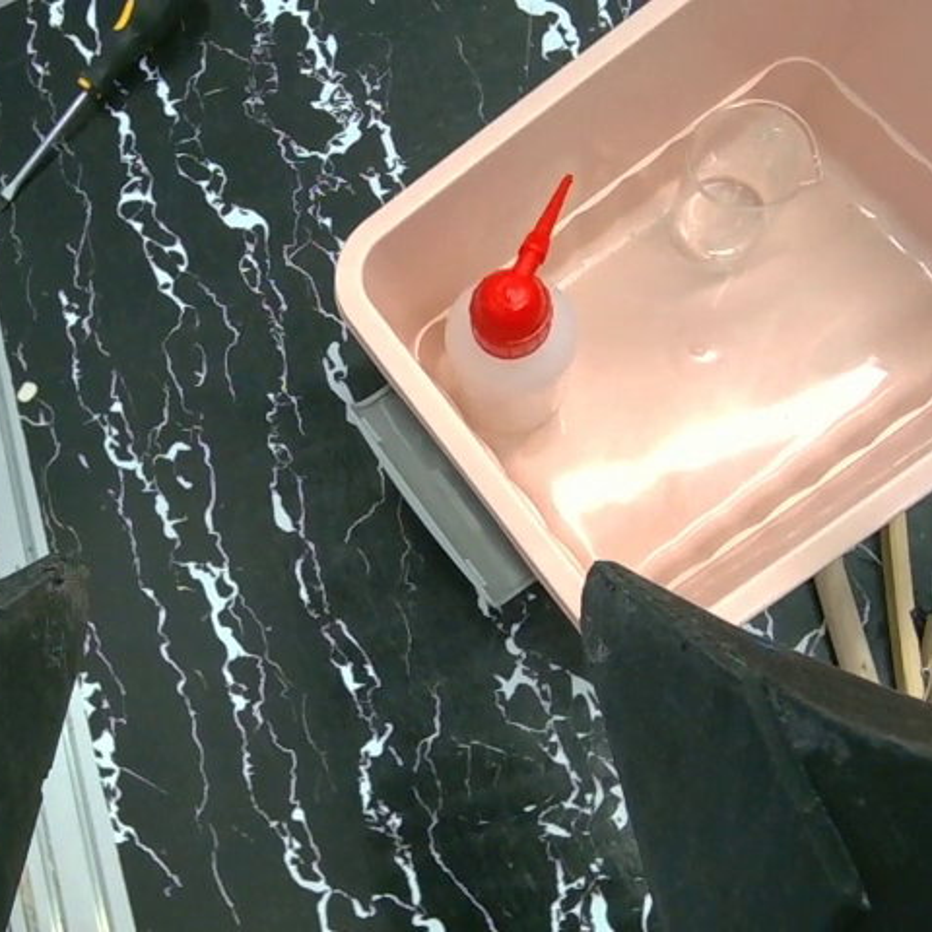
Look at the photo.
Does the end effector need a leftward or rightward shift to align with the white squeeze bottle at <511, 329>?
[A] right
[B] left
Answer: A
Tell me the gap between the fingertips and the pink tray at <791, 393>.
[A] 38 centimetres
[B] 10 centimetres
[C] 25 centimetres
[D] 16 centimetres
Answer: A
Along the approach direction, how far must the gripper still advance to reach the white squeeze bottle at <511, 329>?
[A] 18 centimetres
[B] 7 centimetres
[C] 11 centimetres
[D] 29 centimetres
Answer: A
